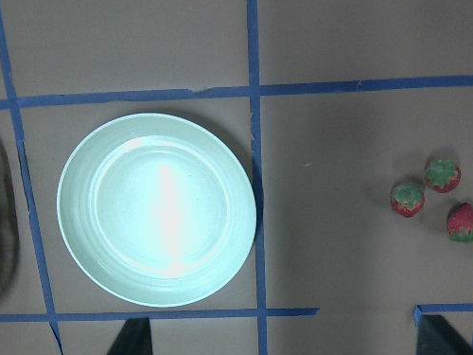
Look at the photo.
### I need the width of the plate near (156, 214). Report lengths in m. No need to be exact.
about 0.20 m

